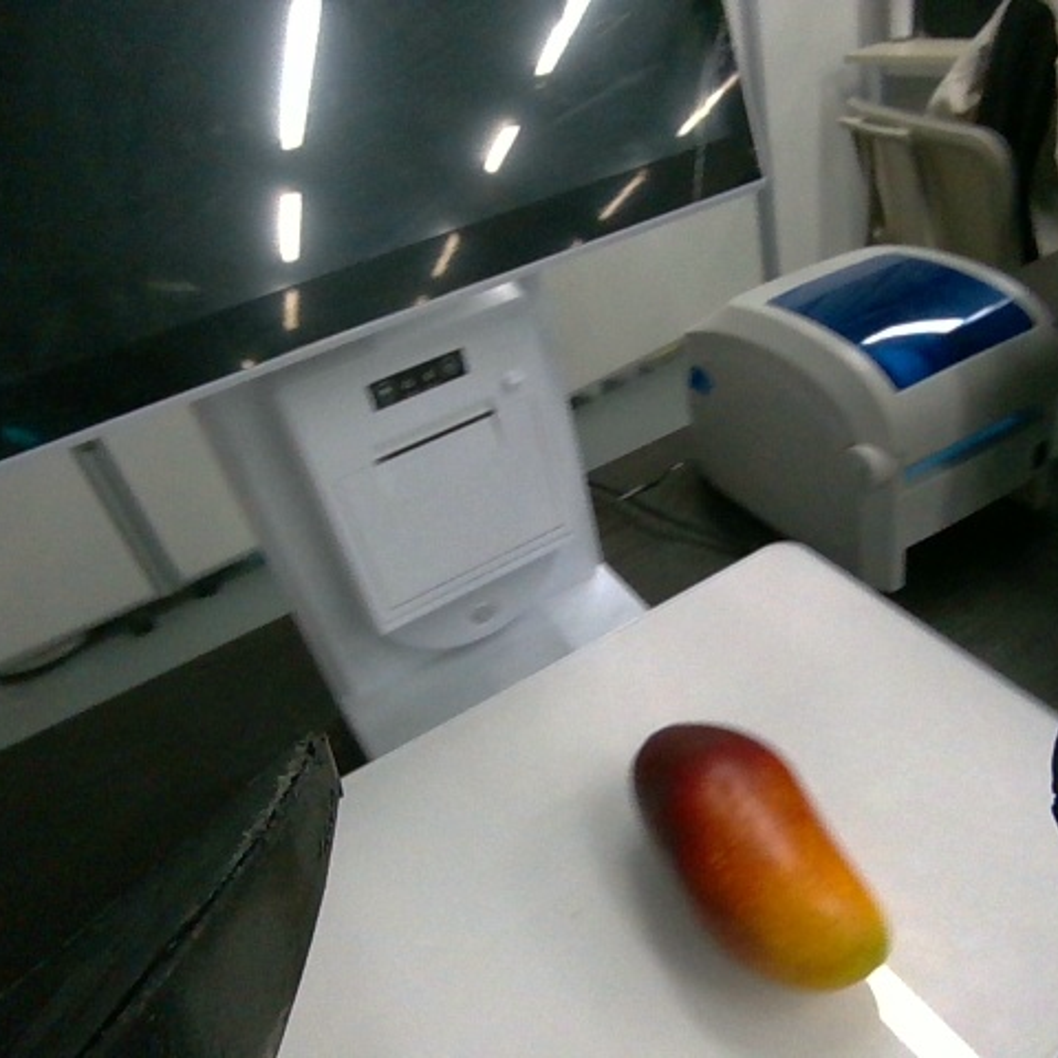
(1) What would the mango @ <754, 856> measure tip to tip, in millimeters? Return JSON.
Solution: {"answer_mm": 114}
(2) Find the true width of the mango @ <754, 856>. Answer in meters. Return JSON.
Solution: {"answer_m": 0.056}
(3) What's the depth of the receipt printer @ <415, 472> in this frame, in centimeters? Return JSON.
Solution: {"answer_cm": 43.2}
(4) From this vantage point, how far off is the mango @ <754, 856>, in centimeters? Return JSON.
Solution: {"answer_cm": 31.1}
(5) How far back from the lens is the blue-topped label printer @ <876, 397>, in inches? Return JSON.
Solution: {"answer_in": 21.0}
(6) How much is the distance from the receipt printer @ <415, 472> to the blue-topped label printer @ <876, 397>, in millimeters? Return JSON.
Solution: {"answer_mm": 280}
